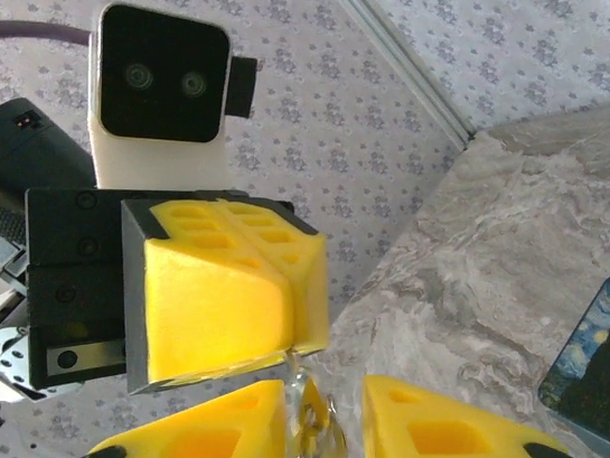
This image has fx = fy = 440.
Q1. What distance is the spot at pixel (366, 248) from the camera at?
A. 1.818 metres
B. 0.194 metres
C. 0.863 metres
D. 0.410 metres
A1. C.

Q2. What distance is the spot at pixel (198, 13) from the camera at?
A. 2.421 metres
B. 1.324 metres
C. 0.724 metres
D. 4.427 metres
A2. C.

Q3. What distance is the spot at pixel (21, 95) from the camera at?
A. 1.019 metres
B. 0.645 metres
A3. B.

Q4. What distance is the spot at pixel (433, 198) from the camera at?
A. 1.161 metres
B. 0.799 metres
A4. B.

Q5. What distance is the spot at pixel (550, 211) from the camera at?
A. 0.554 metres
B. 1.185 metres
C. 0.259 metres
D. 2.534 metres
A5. A.

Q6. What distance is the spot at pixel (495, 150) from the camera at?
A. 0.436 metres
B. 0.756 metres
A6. B.

